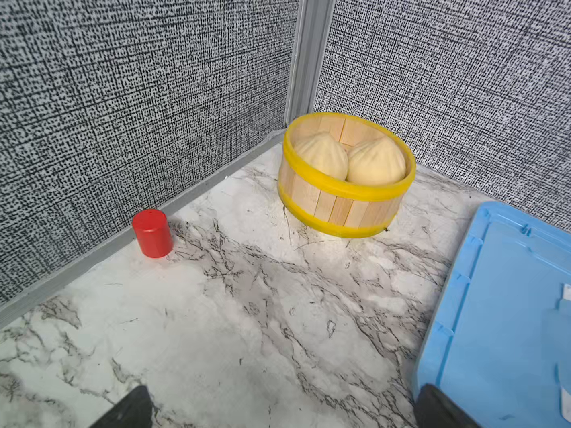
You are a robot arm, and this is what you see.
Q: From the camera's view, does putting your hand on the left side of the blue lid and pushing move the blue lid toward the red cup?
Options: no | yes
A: no
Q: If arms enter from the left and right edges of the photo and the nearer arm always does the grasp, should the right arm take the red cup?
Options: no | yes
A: no
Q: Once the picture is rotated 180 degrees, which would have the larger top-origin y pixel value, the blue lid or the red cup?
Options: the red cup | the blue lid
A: the red cup
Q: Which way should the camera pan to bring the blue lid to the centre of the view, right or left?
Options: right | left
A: right
